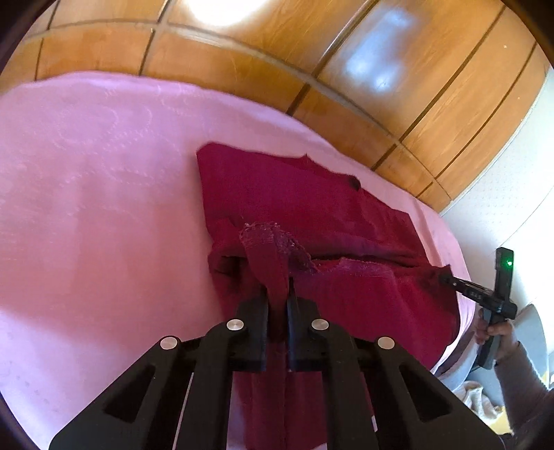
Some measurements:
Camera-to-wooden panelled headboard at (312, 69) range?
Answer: 40.9 cm.
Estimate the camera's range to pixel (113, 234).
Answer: 14.3 cm.
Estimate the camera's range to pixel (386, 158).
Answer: 67.1 cm.
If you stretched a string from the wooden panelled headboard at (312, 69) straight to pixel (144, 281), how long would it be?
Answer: 54.2 cm.
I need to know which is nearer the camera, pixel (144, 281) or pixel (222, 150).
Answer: Pixel (144, 281).
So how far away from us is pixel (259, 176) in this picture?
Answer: 25.6 cm.
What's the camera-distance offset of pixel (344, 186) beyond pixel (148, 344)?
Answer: 24.3 cm.
